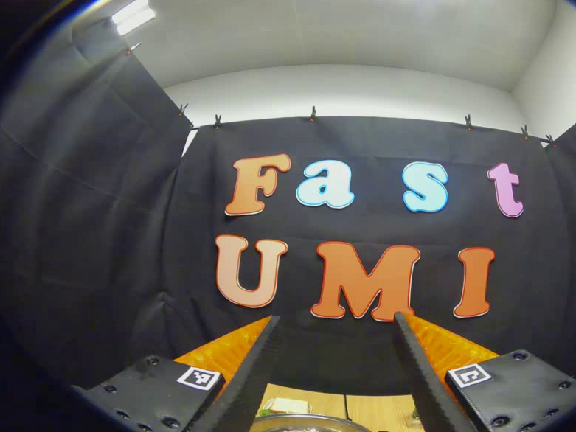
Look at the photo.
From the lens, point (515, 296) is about 45.1 centimetres away.
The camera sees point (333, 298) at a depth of 66.7 centimetres.
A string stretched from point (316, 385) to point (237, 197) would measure 81.5 centimetres.
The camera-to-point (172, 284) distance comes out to 83.4 centimetres.
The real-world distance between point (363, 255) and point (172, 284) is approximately 73.6 centimetres.
